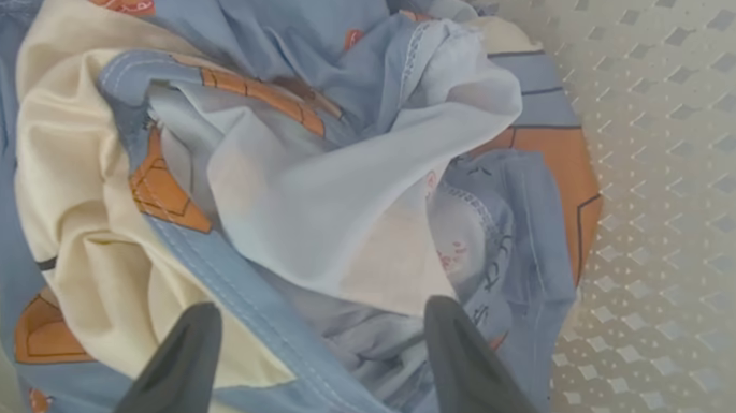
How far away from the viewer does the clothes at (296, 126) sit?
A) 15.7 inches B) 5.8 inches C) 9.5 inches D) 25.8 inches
B
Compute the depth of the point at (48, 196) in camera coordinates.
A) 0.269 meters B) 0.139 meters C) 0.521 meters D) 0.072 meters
B
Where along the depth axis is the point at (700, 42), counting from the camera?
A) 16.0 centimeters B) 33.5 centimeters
A
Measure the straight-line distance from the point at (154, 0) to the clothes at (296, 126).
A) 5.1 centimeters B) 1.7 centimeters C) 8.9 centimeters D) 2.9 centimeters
A
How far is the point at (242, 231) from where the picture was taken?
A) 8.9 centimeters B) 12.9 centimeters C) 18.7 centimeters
B
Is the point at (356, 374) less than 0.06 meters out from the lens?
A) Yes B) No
B
